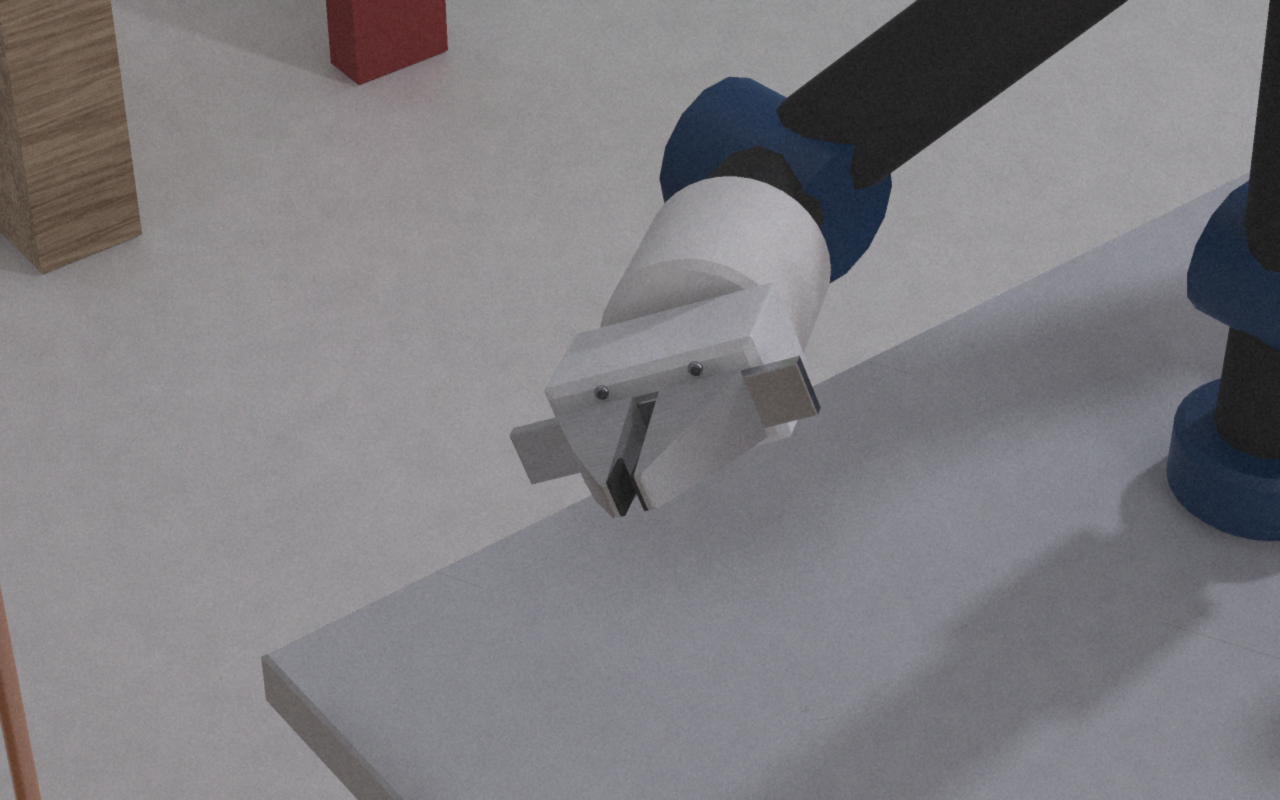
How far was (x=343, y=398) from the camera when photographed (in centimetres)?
262.3

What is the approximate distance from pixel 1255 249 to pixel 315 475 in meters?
1.50

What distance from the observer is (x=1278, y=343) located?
45.30 inches

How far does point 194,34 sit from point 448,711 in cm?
210.6

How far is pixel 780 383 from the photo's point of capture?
35.48 inches

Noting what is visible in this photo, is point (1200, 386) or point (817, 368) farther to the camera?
point (817, 368)

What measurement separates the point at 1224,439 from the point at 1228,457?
0.45 inches

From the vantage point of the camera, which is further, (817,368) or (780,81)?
(780,81)

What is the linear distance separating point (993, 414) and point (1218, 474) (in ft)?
0.40

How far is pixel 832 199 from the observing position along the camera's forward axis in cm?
106.0

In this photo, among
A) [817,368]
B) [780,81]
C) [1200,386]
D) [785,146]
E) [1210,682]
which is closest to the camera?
[785,146]

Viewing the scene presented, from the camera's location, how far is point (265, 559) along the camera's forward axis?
96.41 inches

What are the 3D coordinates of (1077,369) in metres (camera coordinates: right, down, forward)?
(0.203, -0.014, 1.302)

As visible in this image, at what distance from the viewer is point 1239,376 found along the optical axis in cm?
118.3

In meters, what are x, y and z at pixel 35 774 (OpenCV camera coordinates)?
(-0.395, 0.245, 1.833)

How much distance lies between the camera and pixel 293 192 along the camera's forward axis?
9.463 ft

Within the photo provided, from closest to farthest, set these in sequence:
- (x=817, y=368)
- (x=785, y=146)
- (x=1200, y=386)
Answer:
(x=785, y=146), (x=1200, y=386), (x=817, y=368)

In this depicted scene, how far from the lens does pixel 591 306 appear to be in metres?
2.73

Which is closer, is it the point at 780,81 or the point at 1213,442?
the point at 1213,442

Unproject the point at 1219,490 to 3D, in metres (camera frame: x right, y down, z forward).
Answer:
(0.247, 0.039, 1.198)

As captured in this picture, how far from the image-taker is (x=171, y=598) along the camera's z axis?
2410mm

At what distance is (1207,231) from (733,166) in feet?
0.75

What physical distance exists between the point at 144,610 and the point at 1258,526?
1.39m
